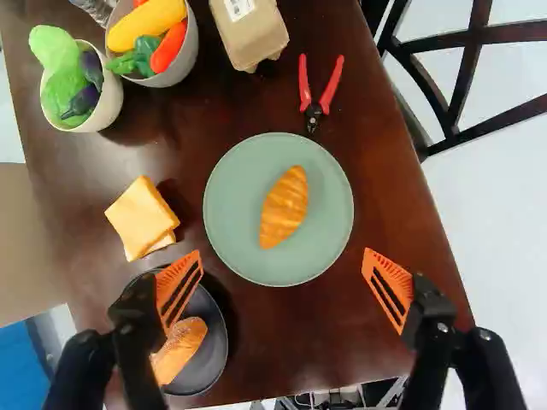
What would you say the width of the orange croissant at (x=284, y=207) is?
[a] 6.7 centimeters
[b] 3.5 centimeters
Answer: [a]
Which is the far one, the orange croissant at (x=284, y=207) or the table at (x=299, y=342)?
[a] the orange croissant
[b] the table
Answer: [b]
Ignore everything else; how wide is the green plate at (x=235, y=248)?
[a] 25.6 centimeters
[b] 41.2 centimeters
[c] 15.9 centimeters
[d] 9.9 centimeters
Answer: [a]
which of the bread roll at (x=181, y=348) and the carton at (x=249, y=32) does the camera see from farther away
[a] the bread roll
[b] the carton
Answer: [a]
